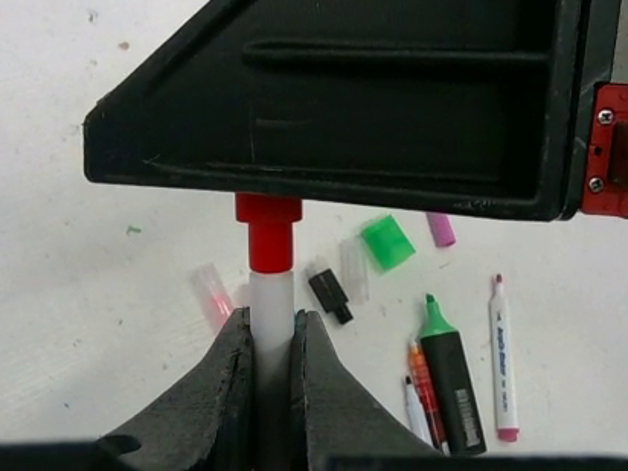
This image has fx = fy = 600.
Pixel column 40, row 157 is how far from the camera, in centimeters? roughly 32.2 centimeters
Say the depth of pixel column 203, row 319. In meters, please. roughly 0.326 meters
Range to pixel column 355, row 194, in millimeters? roughly 100 millimeters
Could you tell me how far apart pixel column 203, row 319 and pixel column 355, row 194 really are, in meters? roughly 0.241 meters
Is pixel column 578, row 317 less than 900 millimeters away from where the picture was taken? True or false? true
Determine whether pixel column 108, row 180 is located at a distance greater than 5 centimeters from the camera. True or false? true
